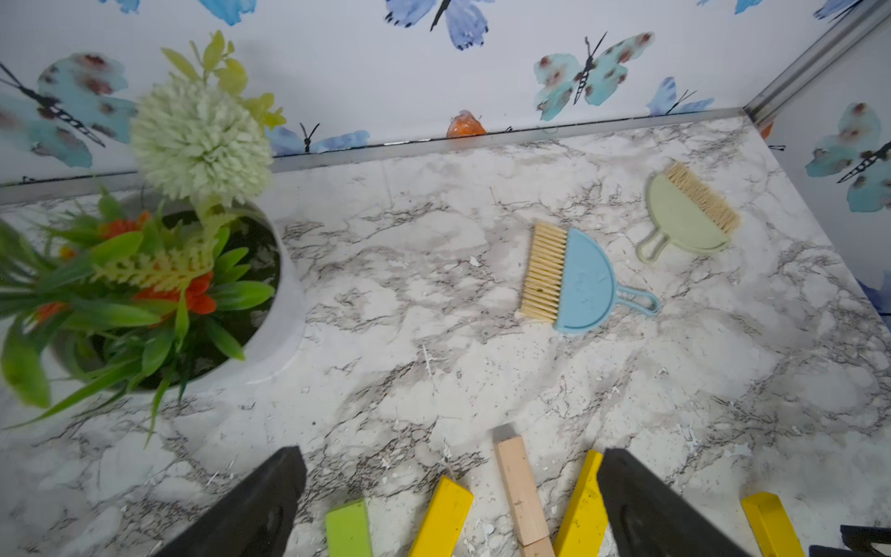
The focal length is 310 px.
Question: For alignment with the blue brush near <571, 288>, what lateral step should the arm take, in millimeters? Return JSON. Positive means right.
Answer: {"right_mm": 137}

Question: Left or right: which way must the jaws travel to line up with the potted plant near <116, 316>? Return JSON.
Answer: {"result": "left"}

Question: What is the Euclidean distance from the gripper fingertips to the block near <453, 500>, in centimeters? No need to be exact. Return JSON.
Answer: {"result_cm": 20}

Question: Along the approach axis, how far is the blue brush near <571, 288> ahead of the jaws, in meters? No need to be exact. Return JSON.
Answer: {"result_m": 0.25}

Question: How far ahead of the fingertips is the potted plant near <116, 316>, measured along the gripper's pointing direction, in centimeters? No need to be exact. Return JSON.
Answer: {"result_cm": 4}

